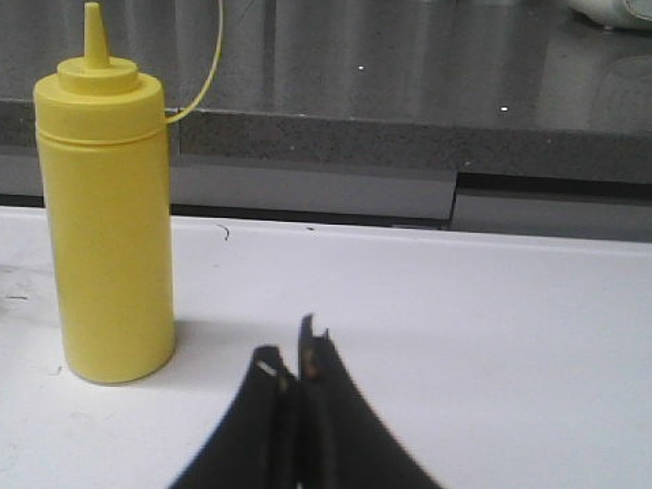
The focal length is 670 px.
Query: Tell me which of the spot at (350, 224) and the spot at (90, 176) is more distant from the lens.
Result: spot at (350, 224)
Query: Could you estimate how far the spot at (417, 328) is from the camera in centimetres? A rough figure will do. Leave out the unit.
Result: 44
Query: Looking at this photo, is the spot at (217, 213) farther from the camera than the spot at (536, 403)? Write 1 for yes and 0 for no.
Result: 1
Query: How far back from the lens is the spot at (221, 67) in centimetres? A rough figure will do. Leave out the unit.
Result: 62
